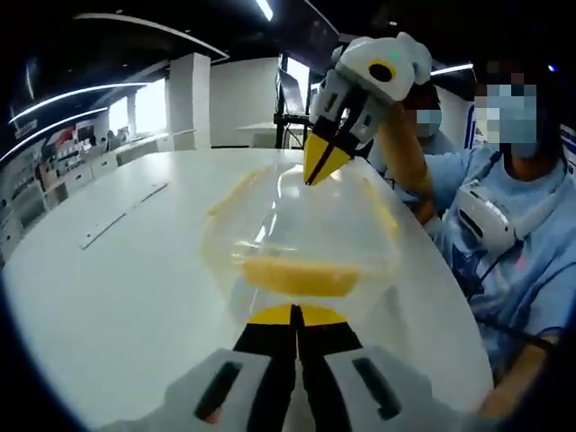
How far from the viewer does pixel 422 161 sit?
12.17 inches

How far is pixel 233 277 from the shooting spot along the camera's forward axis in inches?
7.24

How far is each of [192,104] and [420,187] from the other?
452.6cm

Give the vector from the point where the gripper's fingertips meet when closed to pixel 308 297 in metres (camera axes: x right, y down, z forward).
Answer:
(0.017, 0.027, 0.041)

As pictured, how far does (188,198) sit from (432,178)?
0.52 m

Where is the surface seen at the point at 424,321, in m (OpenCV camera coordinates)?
(0.129, 0.105, 0.130)

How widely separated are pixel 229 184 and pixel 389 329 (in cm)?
40.5

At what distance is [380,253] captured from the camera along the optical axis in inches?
8.86

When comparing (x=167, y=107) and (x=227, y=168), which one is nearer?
(x=227, y=168)

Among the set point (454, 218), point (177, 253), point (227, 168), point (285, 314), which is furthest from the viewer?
point (227, 168)

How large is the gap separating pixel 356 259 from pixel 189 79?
4.77m

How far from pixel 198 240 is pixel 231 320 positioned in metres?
0.13

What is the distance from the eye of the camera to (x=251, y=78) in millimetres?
3873

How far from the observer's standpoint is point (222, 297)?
16.0cm

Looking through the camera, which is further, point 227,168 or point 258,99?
point 258,99

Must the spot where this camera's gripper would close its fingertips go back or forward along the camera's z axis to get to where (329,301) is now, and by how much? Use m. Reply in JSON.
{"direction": "forward", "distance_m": 0.038}

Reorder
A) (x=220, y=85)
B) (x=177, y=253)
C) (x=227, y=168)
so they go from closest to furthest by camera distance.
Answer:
(x=177, y=253) < (x=227, y=168) < (x=220, y=85)

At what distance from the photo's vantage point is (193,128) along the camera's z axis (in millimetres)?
3520

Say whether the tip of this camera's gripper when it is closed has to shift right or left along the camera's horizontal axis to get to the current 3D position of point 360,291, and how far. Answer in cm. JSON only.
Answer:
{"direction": "right", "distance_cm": 7.1}

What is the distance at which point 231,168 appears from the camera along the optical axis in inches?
20.72

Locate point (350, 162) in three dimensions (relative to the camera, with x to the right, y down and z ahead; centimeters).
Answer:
(21.3, -19.3, 66.0)

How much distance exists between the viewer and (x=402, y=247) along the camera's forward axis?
0.779 ft

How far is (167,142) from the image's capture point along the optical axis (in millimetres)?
2460

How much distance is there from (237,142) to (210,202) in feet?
16.30

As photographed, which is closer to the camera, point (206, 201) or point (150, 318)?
point (150, 318)

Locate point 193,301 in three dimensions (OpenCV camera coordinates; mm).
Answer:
(-95, 83, 150)

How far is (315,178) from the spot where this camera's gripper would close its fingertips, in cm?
10.9
